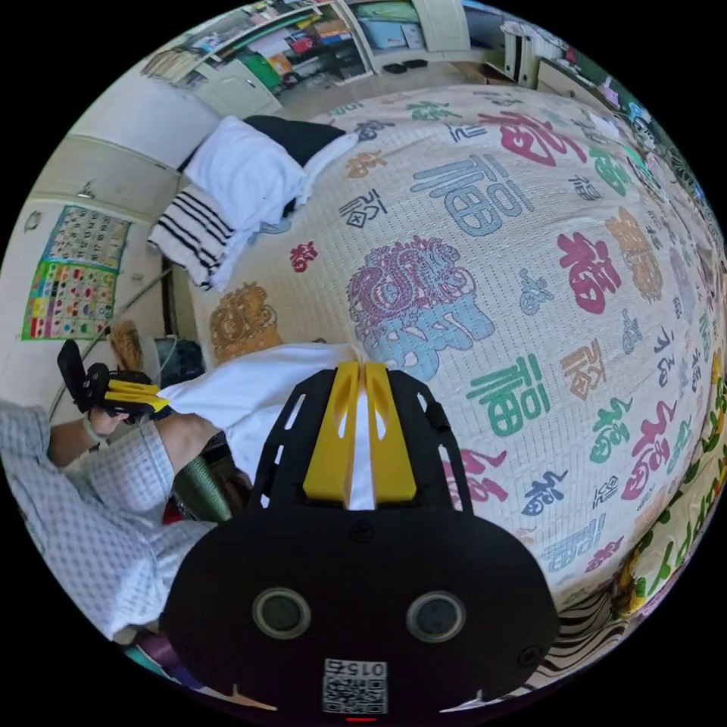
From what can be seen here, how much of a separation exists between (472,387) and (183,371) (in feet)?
4.551

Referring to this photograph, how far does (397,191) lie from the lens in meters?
0.261

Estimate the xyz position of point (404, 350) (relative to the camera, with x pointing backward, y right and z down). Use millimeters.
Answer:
(-283, 54, -25)

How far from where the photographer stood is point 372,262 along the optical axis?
28.4cm

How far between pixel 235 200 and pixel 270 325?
0.233 m

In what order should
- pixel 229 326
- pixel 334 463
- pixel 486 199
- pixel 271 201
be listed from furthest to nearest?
pixel 229 326 → pixel 271 201 → pixel 486 199 → pixel 334 463

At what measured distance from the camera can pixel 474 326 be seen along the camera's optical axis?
0.842ft

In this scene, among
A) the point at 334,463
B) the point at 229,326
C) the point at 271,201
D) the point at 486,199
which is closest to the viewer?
the point at 334,463

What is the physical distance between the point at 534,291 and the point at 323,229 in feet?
1.096

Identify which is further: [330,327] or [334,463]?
[330,327]

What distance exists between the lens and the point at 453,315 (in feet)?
0.860

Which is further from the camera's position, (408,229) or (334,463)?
(408,229)

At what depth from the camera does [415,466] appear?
2.58 inches

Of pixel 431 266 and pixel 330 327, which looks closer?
pixel 431 266

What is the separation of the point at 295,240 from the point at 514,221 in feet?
1.167

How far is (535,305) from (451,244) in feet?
0.475

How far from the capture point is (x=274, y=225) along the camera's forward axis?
33.0cm

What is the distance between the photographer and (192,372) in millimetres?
1030

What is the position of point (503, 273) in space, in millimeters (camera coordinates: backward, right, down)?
(-238, 191, -130)

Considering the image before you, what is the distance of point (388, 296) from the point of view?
28.2 centimetres

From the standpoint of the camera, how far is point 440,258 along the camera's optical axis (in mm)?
258

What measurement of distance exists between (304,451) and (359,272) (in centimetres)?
27.9

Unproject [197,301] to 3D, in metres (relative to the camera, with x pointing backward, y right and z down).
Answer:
(-0.396, -0.397, -0.161)
